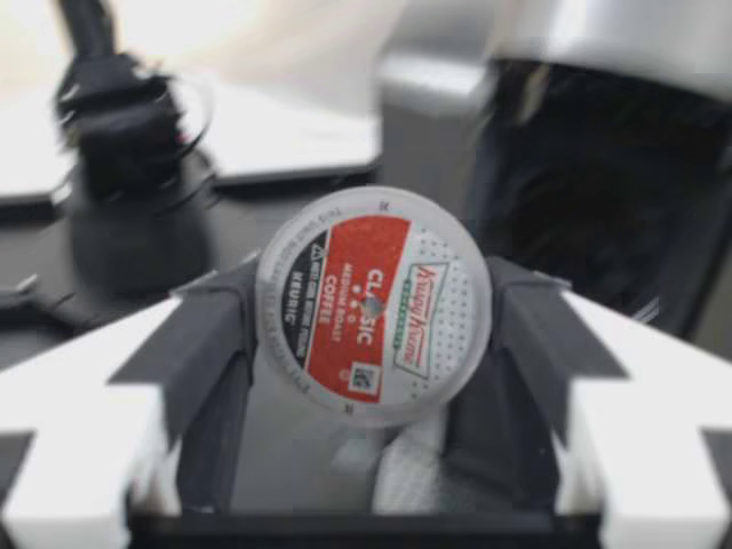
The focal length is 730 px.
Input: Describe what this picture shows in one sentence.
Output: A gripper with black and white fingers holds a Krispy Kreme coffee pod by its sides, with a blurry dark machine in the background.
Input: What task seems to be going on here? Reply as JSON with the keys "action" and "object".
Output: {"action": "holding or moving with a gripper", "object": "coffee pod"}
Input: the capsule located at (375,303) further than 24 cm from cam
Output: No.
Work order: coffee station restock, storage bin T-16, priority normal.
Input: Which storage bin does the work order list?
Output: The work order lists storage bin T-16.
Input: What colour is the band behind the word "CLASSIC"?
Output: The band behind that word is red.
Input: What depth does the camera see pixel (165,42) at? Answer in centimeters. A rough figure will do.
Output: Around 93 cm.
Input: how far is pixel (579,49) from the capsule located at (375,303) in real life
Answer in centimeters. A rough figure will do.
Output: Around 15 cm.
